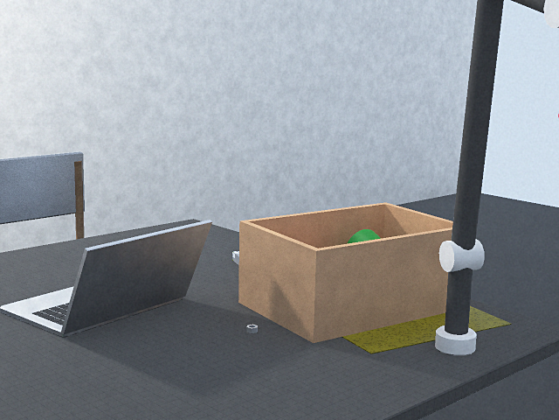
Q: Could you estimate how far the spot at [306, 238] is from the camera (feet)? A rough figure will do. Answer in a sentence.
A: The spot at [306, 238] lies at roughly 6 ft from the camera.
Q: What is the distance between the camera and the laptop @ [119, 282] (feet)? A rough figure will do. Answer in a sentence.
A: The distance from the camera to the laptop @ [119, 282] is 5 ft.
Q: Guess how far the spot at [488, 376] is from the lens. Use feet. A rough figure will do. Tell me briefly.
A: The spot at [488, 376] sits 5 ft from the camera.
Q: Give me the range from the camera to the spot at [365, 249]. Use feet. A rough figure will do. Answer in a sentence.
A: From the look of it, the spot at [365, 249] is 5 ft from the camera.
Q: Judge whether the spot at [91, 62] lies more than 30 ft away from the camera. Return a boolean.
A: false
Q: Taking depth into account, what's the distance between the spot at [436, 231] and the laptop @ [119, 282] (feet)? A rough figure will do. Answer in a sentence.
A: The segment joining the spot at [436, 231] and the laptop @ [119, 282] has a length of 2 ft.
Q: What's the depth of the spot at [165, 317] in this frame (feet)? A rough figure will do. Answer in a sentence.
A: The spot at [165, 317] has a depth from the camera of 5 ft.
